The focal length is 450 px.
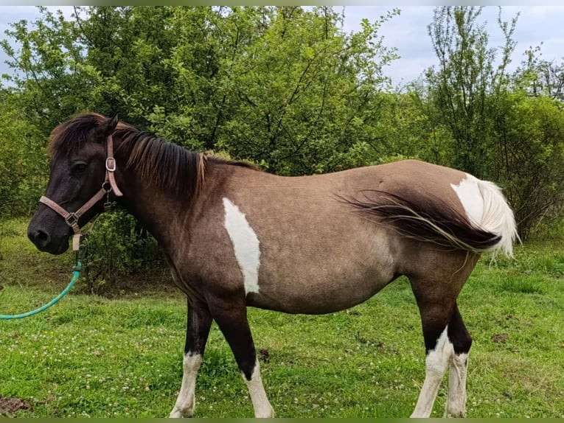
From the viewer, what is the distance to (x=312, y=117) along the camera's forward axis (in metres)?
6.77

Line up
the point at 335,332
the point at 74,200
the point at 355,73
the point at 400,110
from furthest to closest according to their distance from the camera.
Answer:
the point at 400,110
the point at 355,73
the point at 335,332
the point at 74,200

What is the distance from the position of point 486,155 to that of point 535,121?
1.33m

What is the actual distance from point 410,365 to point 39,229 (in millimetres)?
3564

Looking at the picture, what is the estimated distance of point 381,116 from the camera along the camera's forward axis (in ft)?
24.8

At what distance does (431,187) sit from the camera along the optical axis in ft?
10.3

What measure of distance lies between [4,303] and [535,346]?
7227 mm

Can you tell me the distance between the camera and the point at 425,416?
3.11m

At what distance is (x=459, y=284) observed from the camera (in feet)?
10.4

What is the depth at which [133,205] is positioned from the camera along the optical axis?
3.25m

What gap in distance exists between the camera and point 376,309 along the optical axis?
22.2 feet

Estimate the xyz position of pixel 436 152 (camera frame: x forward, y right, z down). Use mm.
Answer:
(10644, 3665, -1405)

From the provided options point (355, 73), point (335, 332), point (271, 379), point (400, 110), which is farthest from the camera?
point (400, 110)

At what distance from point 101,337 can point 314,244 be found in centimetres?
339

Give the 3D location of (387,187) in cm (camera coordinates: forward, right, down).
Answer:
(313, 73, -17)

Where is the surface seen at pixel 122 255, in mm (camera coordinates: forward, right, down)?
(8006, -2837, 782)

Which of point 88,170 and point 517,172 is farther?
point 517,172

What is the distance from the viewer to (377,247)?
9.95 ft

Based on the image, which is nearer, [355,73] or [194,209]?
[194,209]

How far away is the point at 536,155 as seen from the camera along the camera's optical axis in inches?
420

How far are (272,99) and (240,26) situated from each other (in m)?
1.21

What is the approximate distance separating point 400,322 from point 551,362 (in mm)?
1889

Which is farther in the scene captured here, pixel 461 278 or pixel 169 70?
pixel 169 70
